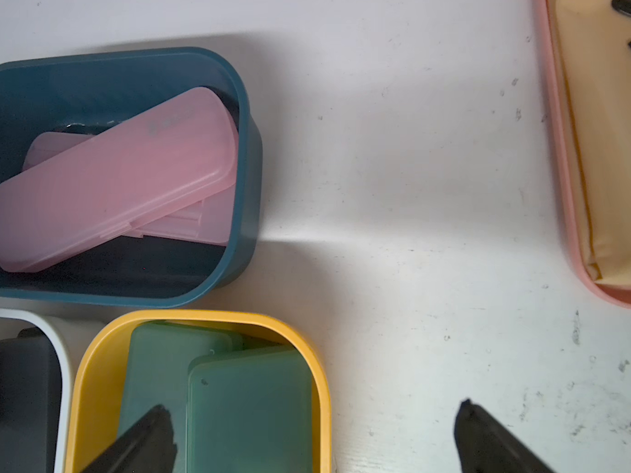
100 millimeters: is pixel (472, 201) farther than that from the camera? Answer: yep
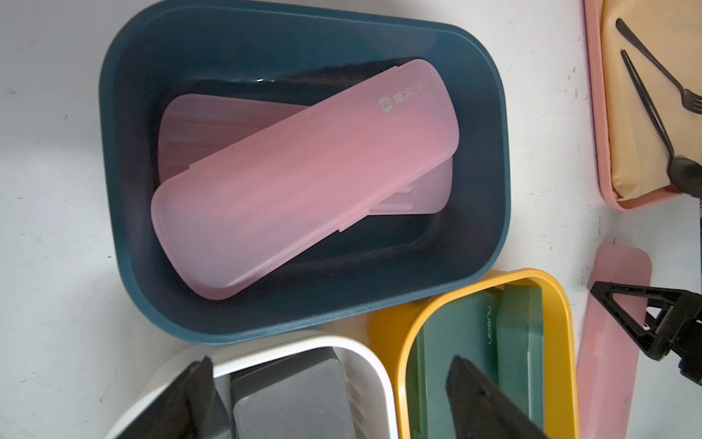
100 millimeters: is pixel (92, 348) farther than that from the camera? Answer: yep
